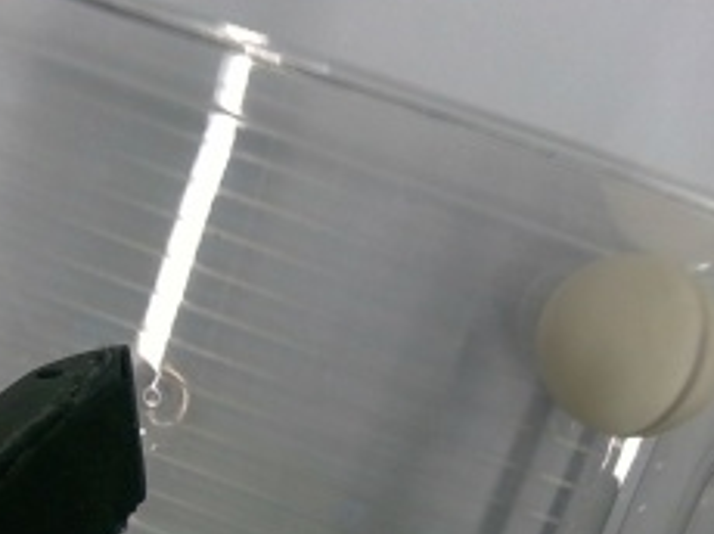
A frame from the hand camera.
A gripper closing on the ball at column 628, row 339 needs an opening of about 0.038 metres.
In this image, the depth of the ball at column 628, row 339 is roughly 0.135 metres.
